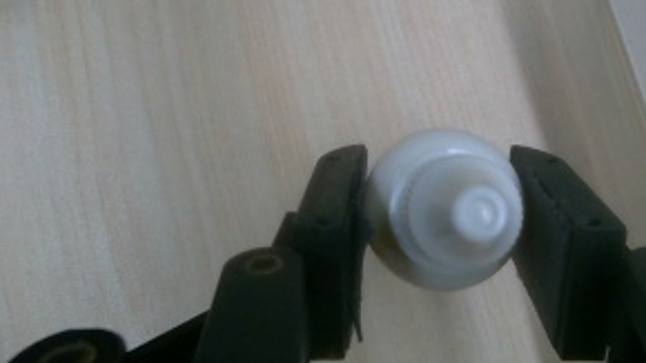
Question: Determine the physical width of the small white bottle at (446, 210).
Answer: approximately 2.7 cm

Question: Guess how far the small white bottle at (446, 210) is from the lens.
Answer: approximately 7.7 cm

